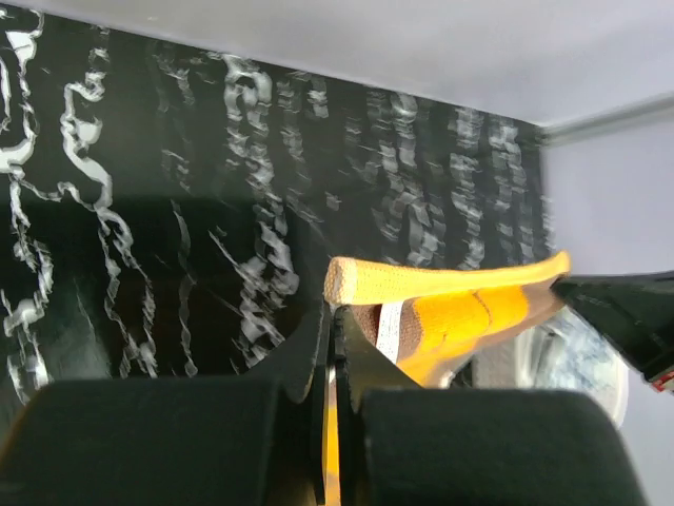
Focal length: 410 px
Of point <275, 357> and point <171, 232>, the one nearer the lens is point <275, 357>.
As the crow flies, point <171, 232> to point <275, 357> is 267 mm.
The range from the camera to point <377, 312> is 160 mm.
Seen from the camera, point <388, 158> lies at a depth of 486 mm.
